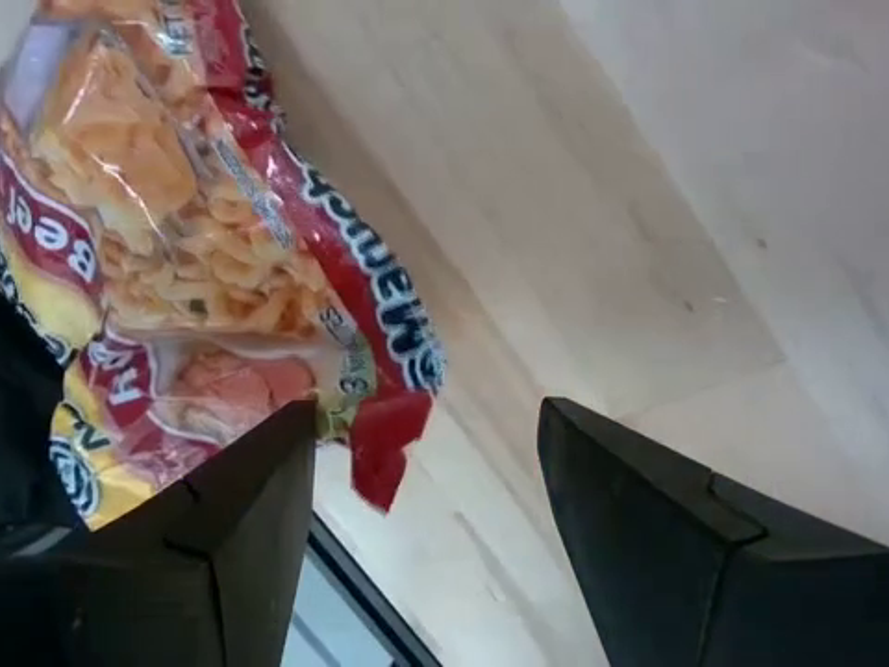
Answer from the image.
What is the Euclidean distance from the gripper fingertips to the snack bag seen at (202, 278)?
52 millimeters
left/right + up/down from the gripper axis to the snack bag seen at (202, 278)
left 44 millimeters and up 25 millimeters
